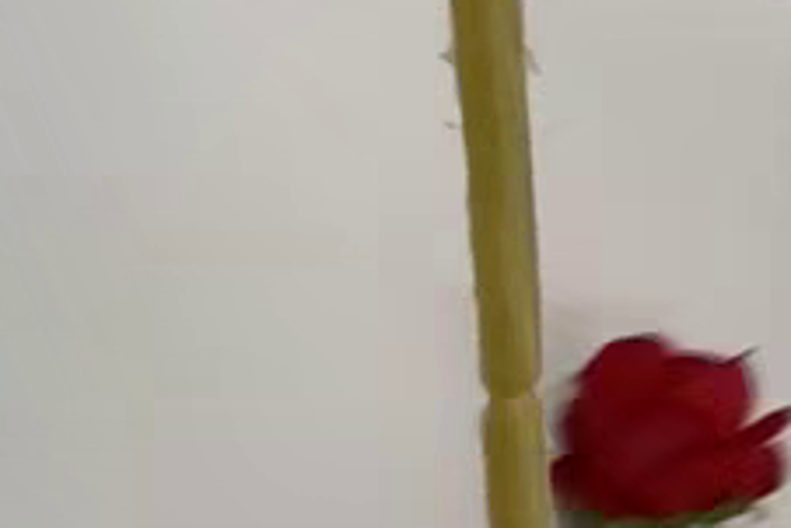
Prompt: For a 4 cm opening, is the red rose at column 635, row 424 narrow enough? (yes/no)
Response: no

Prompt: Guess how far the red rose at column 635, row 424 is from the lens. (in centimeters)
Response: 47.4 cm

